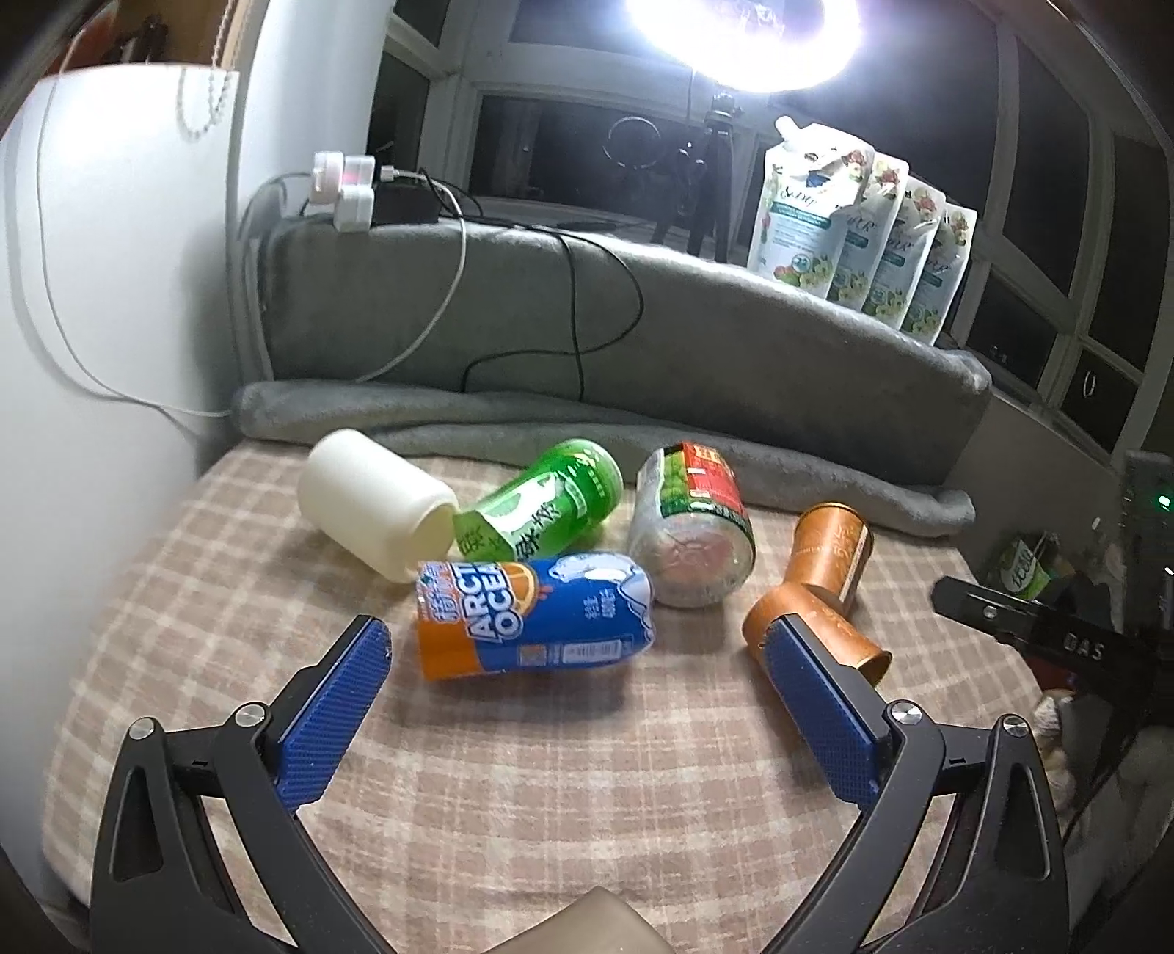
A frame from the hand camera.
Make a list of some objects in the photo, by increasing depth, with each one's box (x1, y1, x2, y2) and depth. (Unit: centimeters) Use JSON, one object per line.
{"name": "orange paper cup", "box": [743, 582, 892, 688], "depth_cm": 20.3}
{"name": "blue orange bottle", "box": [417, 553, 654, 680], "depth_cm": 21.5}
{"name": "white refill pouch", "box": [297, 430, 458, 583], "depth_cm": 23.8}
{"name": "white plastic bottle", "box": [628, 443, 756, 608], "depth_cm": 26.0}
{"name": "white power adapter", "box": [309, 151, 375, 232], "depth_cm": 28.5}
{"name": "orange paper cup", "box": [784, 503, 873, 615], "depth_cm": 28.7}
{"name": "green bottle", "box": [454, 440, 623, 562], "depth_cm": 29.5}
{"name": "white refill pouch", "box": [748, 117, 874, 298], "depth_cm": 36.5}
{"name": "white refill pouch", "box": [828, 153, 909, 311], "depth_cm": 38.7}
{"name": "black tripod", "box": [652, 92, 741, 263], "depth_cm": 38.9}
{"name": "white refill pouch", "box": [863, 176, 945, 329], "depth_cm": 40.0}

